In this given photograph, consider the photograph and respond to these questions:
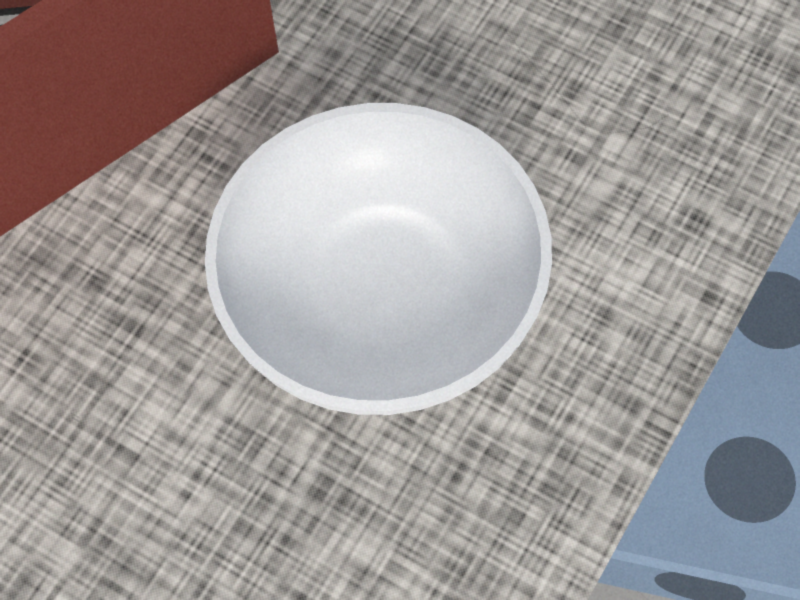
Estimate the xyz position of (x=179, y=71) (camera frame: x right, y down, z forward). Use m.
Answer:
(-0.066, -0.069, 0.463)

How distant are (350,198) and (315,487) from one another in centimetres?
8.9

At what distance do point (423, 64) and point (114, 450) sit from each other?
0.156 metres

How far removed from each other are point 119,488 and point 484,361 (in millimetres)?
108

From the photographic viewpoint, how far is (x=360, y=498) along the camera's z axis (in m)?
0.426

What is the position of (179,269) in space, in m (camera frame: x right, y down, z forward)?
(-0.066, -0.009, 0.459)

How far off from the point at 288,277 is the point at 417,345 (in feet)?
0.143

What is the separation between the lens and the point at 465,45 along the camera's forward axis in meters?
0.490

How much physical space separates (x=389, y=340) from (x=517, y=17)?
122 millimetres

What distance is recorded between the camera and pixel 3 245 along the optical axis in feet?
1.523

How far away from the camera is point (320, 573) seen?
0.417m

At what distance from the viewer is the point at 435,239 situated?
1.496 feet

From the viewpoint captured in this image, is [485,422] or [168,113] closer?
[485,422]

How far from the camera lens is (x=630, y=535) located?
419 millimetres

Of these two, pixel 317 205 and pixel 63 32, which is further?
pixel 317 205

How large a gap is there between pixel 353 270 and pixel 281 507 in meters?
0.074

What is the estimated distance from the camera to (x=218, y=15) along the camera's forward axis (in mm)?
455

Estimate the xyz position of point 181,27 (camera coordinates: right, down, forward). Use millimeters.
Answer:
(-63, -79, 448)

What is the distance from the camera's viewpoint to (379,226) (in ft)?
1.504

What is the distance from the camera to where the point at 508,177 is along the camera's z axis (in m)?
0.442
